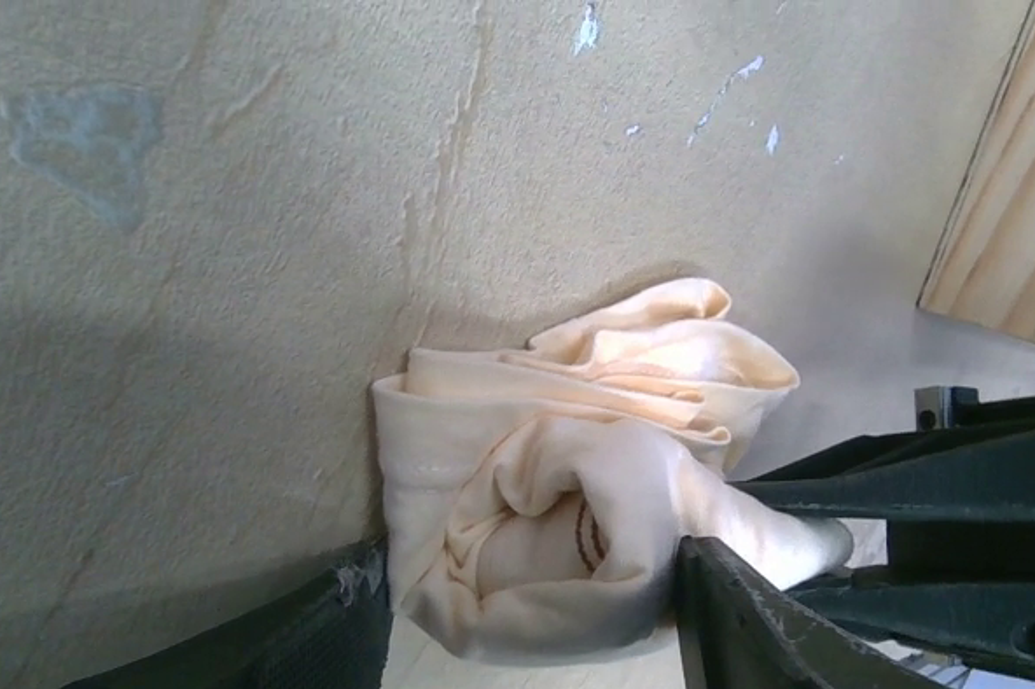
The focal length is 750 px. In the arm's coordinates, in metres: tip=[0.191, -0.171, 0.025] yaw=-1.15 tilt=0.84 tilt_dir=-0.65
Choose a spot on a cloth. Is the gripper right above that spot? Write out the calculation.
Cloth: pixel (560, 445)
Where the gripper would land: (550, 553)
Error right in the image ≈ 0.005 m
Error up in the image ≈ 0.022 m
Image right, in the arm's axes = (cos(yaw), sin(yaw)) = (cos(-1.15), sin(-1.15)) = (0.408, -0.913)
Image up, in the arm's axes = (-sin(yaw), cos(yaw)) = (0.913, 0.408)
Move = error right × image right + error up × image up = 0.005 × (0.408, -0.913) + 0.022 × (0.913, 0.408) = (0.022, 0.004) m
Goal = tip + move = (0.191, -0.171) + (0.022, 0.004) = (0.213, -0.167) m
Distance to move = √(0.022² + 0.004²) = 0.022 m
Lined up (within 0.02 m)? 0.022 ≥ 0.02, so no
